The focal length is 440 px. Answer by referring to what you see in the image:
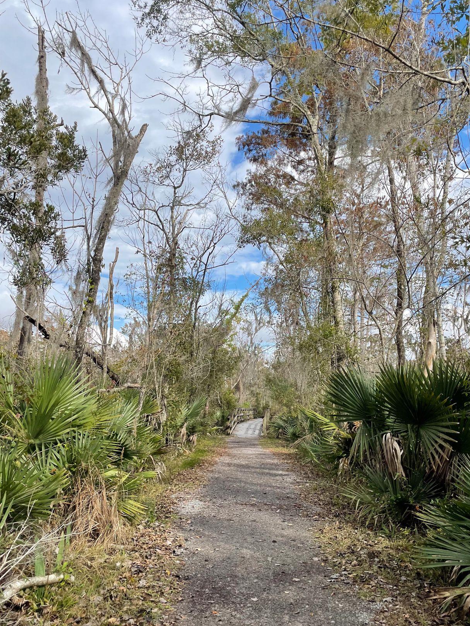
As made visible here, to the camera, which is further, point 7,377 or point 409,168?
point 409,168

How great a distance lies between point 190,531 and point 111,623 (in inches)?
102

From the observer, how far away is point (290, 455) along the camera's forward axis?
14803 millimetres

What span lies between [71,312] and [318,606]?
643cm

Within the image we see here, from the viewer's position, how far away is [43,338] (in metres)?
8.96

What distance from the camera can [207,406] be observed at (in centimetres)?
1989

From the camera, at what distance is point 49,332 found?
26.6 ft

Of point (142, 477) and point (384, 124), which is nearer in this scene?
point (142, 477)

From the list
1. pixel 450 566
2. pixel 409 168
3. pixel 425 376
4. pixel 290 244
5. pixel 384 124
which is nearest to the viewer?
pixel 450 566

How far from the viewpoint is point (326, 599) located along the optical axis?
3.95m

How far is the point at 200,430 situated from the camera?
15.6m

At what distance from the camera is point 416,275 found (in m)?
13.1

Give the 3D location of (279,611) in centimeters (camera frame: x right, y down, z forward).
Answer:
(39, 259, 373)

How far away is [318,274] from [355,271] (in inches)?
200

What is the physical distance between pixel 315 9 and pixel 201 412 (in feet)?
41.8

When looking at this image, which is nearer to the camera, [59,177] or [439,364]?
[439,364]

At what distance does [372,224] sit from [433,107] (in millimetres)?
5487

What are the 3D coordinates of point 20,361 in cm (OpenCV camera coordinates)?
(-352, 80, 724)

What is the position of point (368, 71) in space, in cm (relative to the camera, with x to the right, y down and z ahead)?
(249, -448, 827)

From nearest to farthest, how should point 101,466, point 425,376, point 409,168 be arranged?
point 101,466, point 425,376, point 409,168

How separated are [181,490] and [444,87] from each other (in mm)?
9843

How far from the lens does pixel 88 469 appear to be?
5141 millimetres

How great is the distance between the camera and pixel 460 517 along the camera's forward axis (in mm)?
3832
